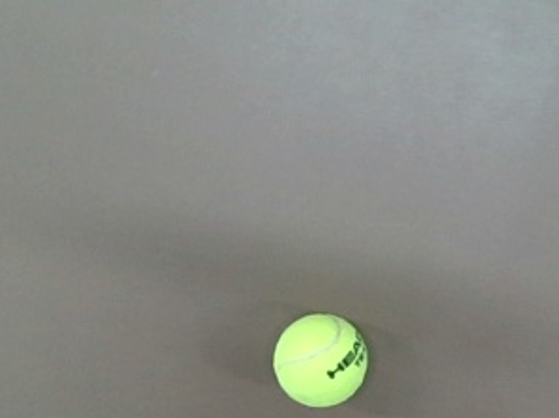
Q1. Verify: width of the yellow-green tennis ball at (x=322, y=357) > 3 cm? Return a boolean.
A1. True

